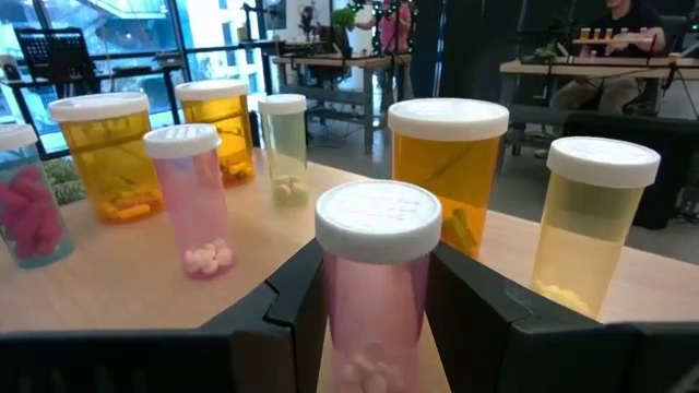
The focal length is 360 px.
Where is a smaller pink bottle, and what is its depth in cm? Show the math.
Position in the image: (198, 197)
Edges: (176, 126), (221, 273)
Span in the image = √((221 − 176)² + (273 − 126)²) = 154 px
Real span ≈ 6.5 cm
Distance from the camera = focal length × real span ÷ span in the image = 360 × 6.5 ÷ 154 = 15.2 cm
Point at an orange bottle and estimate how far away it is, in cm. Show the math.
Position in the image: (448, 164)
Edges: (392, 160), (494, 183)
Span in the image = √((494 − 392)² + (183 − 160)²) = 105 px
Real span ≈ 4.1 cm
Distance from the camera = focal length × real span ÷ span in the image = 360 × 4.1 ÷ 105 = 14.1 cm
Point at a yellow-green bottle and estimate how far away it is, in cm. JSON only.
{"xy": [595, 223], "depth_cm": 10.4}
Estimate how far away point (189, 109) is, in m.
0.22
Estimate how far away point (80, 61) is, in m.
3.13
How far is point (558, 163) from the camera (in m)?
0.10
